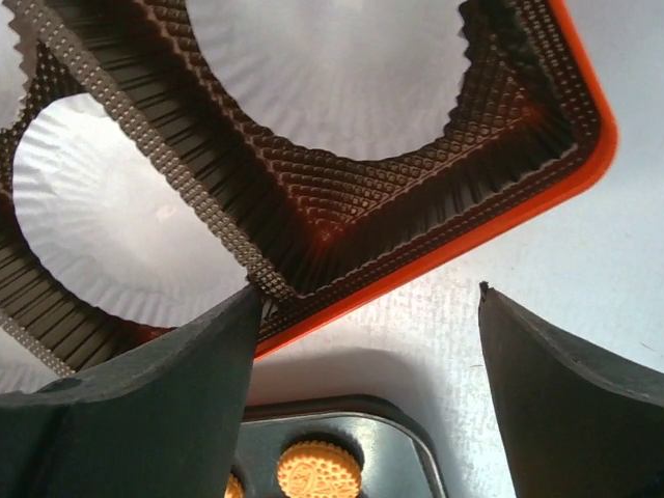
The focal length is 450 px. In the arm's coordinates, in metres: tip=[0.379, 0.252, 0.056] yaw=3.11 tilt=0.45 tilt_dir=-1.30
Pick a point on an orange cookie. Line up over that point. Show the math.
Orange cookie: at (320, 471)
Going straight down, the gripper lands at: (384, 245)
Gap right in the picture ≈ -0.033 m
Gap up in the picture ≈ -0.135 m
Picture right, in the arm's axes = (cos(yaw), sin(yaw)) = (cos(3.11), sin(3.11)) = (-1.000, 0.032)
Picture up, in the arm's axes = (-sin(yaw), cos(yaw)) = (-0.032, -1.000)
Move = gap right * picture right + gap up * picture up = -0.033 * (-1.000, 0.032) + (-0.135) * (-0.032, -1.000) = (0.037, 0.134) m
Target = tip + move = (0.379, 0.252) + (0.037, 0.134) = (0.416, 0.386) m
Distance to move = sqrt(0.037^2 + 0.134^2) = 0.139 m
Lined up before the move (within 0.02 m)? 0.139 >= 0.02, so no
